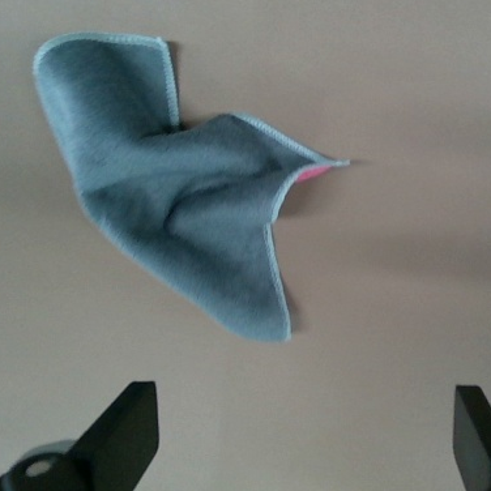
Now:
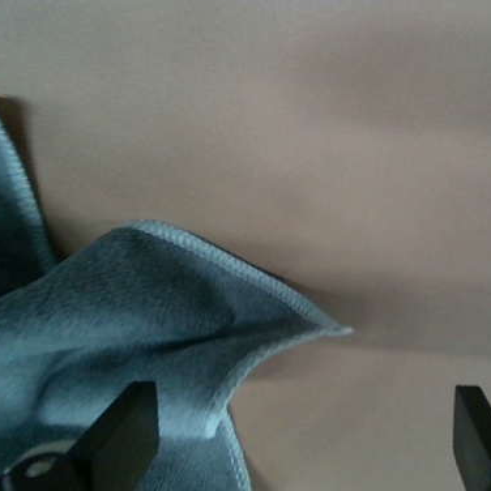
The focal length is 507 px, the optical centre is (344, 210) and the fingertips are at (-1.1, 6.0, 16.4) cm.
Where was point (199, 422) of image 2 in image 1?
[264, 210]
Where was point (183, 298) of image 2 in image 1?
[257, 152]
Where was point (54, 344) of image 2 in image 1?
[191, 166]
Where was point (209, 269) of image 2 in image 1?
[270, 142]
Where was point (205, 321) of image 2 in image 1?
[266, 168]
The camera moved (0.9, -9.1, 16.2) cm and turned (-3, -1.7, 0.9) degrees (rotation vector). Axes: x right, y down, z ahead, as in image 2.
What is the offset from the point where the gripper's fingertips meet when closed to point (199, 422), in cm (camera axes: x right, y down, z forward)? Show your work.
Same point in image 1: (264, 210)
Lens distortion: small
Corrected for the turn = (264, 210) rotated by (3, 1.7, -0.9) degrees = (279, 185)
Shift in y = 185 - 422 = -237 px
Pixels from centre = 185 - 210 = -25 px
Depth = (focal length · move down - pixels from centre · move ahead) / shift = (507 · (-9.1) - (-25) · 16.2) / (-237) = (-4613.7 - (-405)) / (-237) = -4208.7 / (-237) = 17.8 cm
Right of the camera = (x - centre x) · depth / focal length = (199 - 344) · 17.8 / 507 = -5.1 cm
Down from the camera = (y - centre y) · depth / focal length = (422 - 210) · 17.8 / 507 = 7.4 cm
Offset = (right, down, depth) - fingertips = (-5.1, 7.4, 17.8) - (-1.1, 6.0, 16.4) = (-4.0, 1.4, 1.4) cm
Between the fingers? maybe
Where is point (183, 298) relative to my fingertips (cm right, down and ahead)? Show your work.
Same point in image 1: (257, 152)
Lens distortion: small
Corrected for the turn = (257, 152) rotated by (3, 1.7, -0.9) degrees = (271, 127)
Shift in y = 127 - 298 = -171 px
Pixels from centre = 127 - 210 = -83 px
Depth = (focal length · move down - pixels from centre · move ahead) / shift = (507 · (-9.1) - (-83) · 16.2) / (-171) = (-4613.7 - (-1344.6)) / (-171) = -3269.1 / (-171) = 19.1 cm
Right of the camera = (x - centre x) · depth / focal length = (183 - 344) · 19.1 / 507 = -6.1 cm
Down from the camera = (y - centre y) · depth / focal length = (298 - 210) · 19.1 / 507 = 3.3 cm
Offset = (right, down, depth) - fingertips = (-6.1, 3.3, 19.1) - (-1.1, 6.0, 16.4) = (-5.0, -2.7, 2.7) cm
Between the fingers? no
